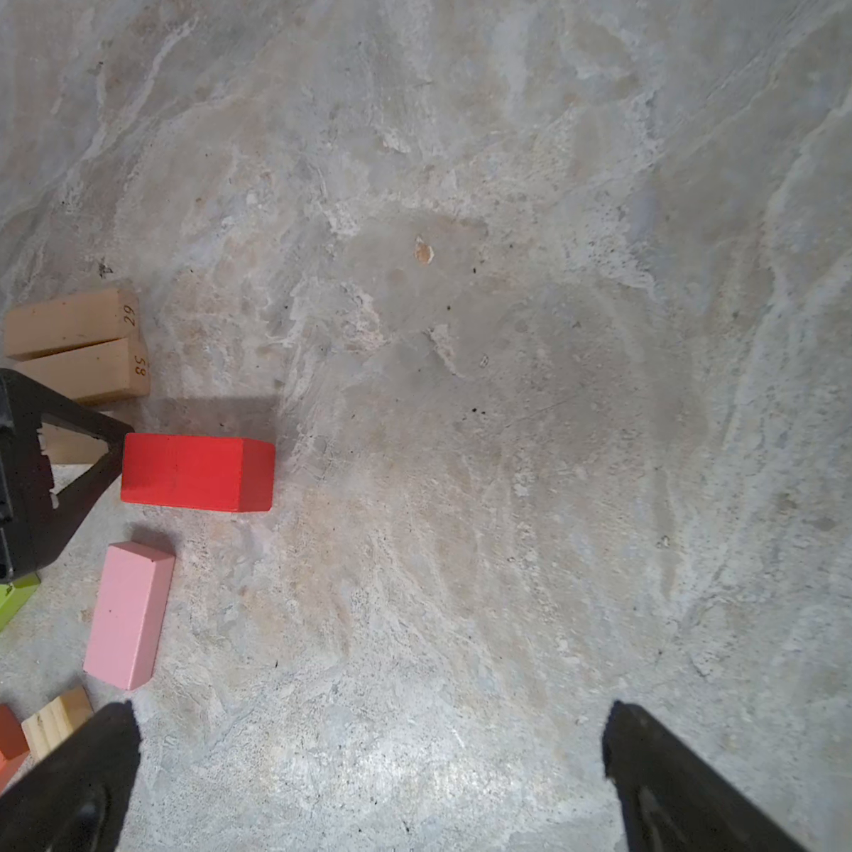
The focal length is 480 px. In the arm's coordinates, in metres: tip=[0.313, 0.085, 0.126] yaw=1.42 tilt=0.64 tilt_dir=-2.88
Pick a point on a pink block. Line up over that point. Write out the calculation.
Pink block: at (138, 569)
Going straight down, the gripper lands at: (442, 611)
Gap right in the picture ~ -0.142 m
Gap up in the picture ~ 0.015 m
Picture right, in the arm's axes = (cos(yaw), sin(yaw)) = (cos(1.42), sin(1.42)) = (0.150, 0.989)
Picture up, in the arm's axes = (-sin(yaw), cos(yaw)) = (-0.989, 0.150)
Move = gap right * picture right + gap up * picture up = -0.142 * (0.150, 0.989) + 0.015 * (-0.989, 0.150) = (-0.036, -0.138) m
Target = tip + move = (0.313, 0.085) + (-0.036, -0.138) = (0.277, -0.053) m
Distance to move = sqrt((-0.036)**2 + (-0.138)**2) = 0.143 m
Lined up before moving (within 0.02 m)? 0.143 >= 0.02, so no
